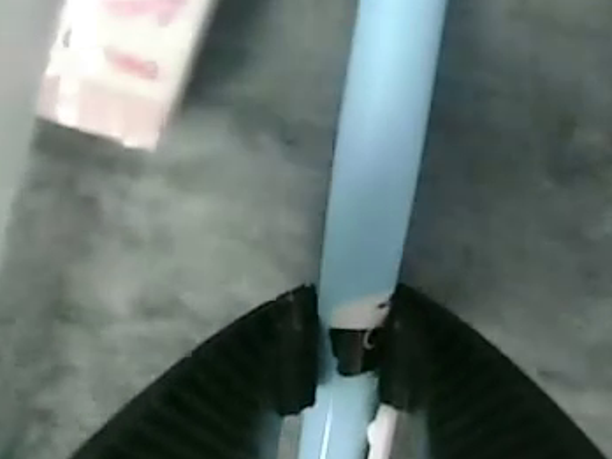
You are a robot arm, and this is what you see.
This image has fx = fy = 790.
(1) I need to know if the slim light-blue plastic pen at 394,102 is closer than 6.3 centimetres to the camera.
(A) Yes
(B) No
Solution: (B) No
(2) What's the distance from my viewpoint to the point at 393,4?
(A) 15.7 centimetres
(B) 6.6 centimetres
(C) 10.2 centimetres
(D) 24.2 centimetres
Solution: (C) 10.2 centimetres
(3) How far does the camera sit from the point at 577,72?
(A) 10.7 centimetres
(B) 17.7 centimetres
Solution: (A) 10.7 centimetres
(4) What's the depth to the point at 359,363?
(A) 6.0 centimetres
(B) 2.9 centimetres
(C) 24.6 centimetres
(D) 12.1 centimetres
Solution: (D) 12.1 centimetres
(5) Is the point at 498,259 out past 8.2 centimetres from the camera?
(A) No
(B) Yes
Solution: (B) Yes
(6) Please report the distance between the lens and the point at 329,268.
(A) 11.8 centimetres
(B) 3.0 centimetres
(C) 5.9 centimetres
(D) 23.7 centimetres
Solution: (A) 11.8 centimetres
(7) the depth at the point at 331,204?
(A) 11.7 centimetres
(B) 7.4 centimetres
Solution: (A) 11.7 centimetres
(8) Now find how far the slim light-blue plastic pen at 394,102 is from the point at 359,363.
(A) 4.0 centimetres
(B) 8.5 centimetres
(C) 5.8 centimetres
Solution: (A) 4.0 centimetres
